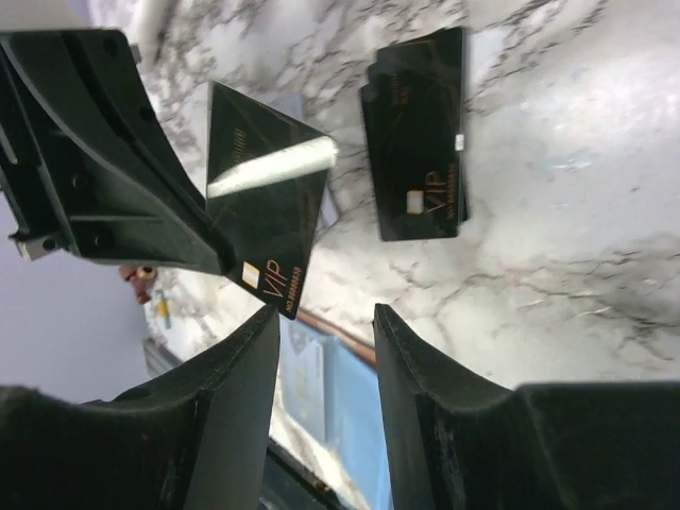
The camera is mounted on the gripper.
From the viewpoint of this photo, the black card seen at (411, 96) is 0.20 meters away.
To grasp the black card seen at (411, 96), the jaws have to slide right.
